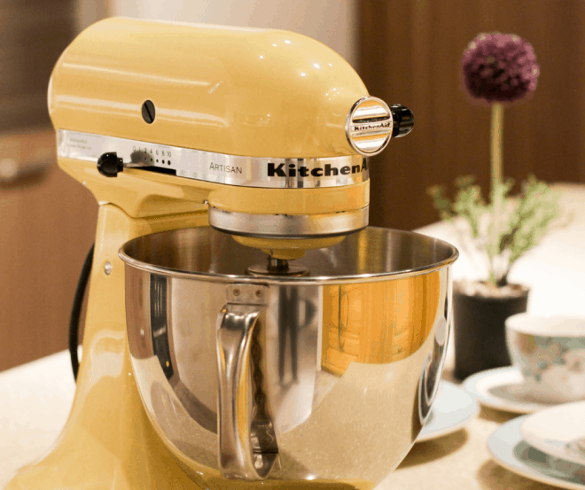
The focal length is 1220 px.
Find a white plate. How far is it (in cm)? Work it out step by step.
Location: (503, 391)
Edges: (467, 378), (554, 406)
Span in pixels = √((554 − 467)² + (406 − 378)²) = 91 px
Physical span ≈ 7.9 cm
Depth = focal length × physical span / span in pixels = 1220 × 7.9 / 91 = 105.9 cm
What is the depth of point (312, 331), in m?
0.73
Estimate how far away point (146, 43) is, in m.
0.84
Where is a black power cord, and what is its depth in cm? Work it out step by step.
Location: (78, 311)
Edges: (76, 380), (94, 244)
Span in pixels = √((94 − 76)² + (380 − 244)²) = 137 px
Physical span ≈ 10.8 cm
Depth = focal length × physical span / span in pixels = 1220 × 10.8 / 137 = 96.2 cm
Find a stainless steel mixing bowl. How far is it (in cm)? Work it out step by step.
Location: (287, 350)
Edges: (130, 347), (441, 355)
Span in pixels = √((441 − 130)² + (355 − 347)²) = 311 px
Physical span ≈ 19.3 cm
Depth = focal length × physical span / span in pixels = 1220 × 19.3 / 311 = 75.7 cm
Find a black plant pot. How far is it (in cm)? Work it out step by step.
Location: (483, 329)
Edges: (463, 378), (514, 284)
Span in pixels = √((514 − 463)² + (378 − 284)²) = 107 px
Physical span ≈ 9.7 cm
Depth = focal length × physical span / span in pixels = 1220 × 9.7 / 107 = 110.6 cm
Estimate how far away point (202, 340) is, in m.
0.75
